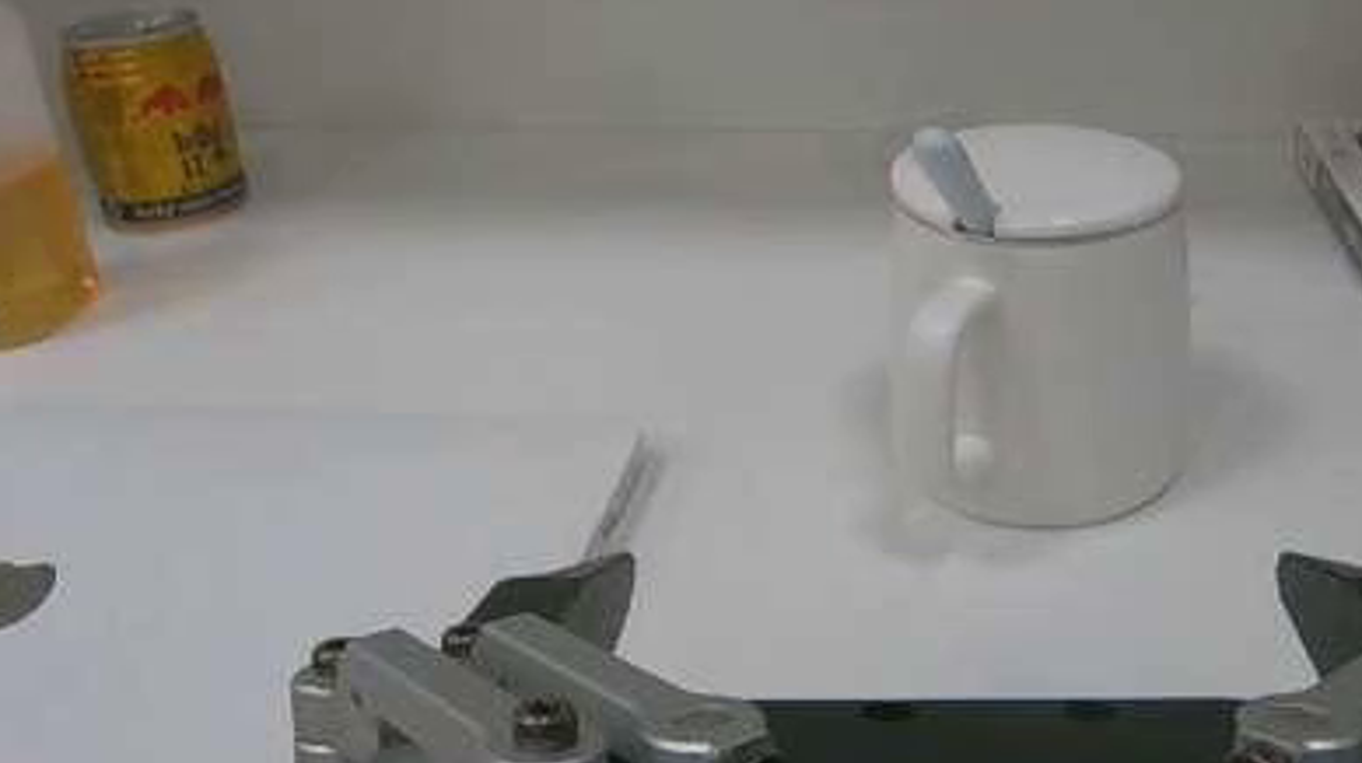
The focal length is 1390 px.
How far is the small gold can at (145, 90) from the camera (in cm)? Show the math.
True size ≈ 9.7 cm
Endpoints: (126, 13), (178, 220)
Size in pixels = sqrt((178 - 126)^2 + (220 - 13)^2) = 213 px
Depth = focal length * true size / size in pixels = 1390 * 9.7 / 213 = 63.3 cm
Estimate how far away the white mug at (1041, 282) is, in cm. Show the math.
True size ≈ 11.9 cm
Endpoints: (1041, 127), (1041, 523)
Size in pixels = 523 - 127 = 396 px
Depth = focal length * true size / size in pixels = 1390 * 11.9 / 396 = 41.8 cm
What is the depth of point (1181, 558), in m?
0.39
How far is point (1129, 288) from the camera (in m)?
0.38
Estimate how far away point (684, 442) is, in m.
0.46
